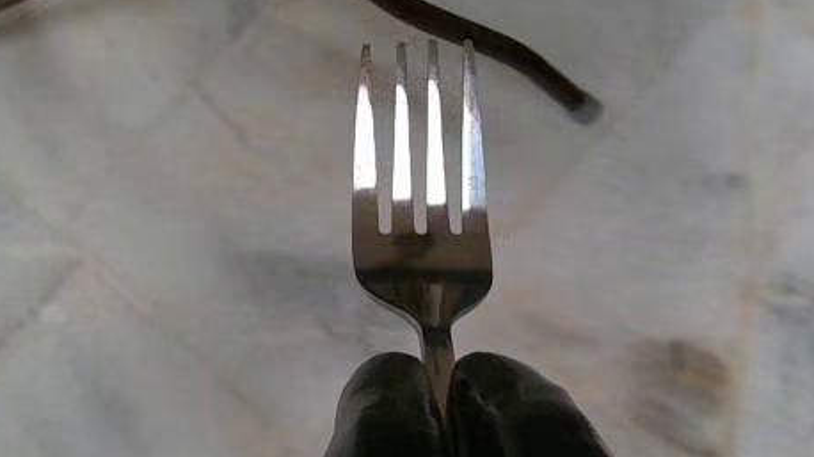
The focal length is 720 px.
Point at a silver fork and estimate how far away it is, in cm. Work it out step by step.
Pixel: (429, 274)
Endpoints: (353, 232), (486, 222)
Size in the image = √((486 − 353)² + (232 − 222)²) = 133 px
Physical size ≈ 2.2 cm
Depth = focal length × physical size ÷ size in the image = 720 × 2.2 ÷ 133 = 11.9 cm
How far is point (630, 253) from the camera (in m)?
0.678
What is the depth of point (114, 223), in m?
0.680
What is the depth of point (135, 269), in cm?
67.4
